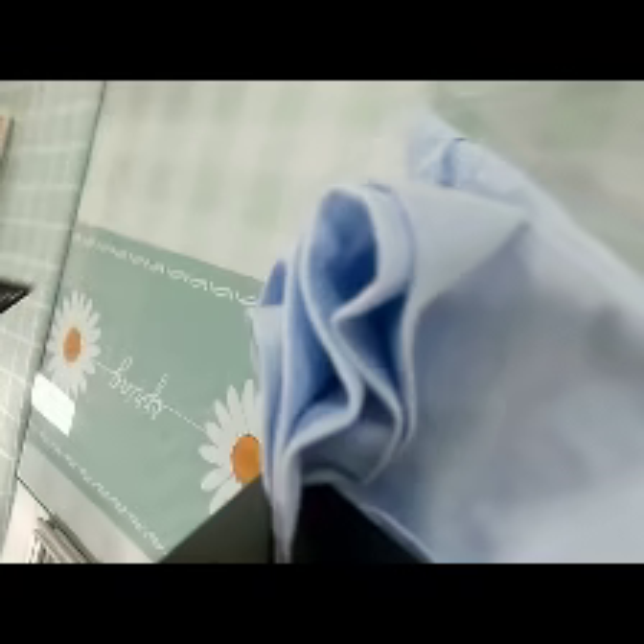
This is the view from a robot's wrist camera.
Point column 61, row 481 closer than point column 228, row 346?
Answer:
nope
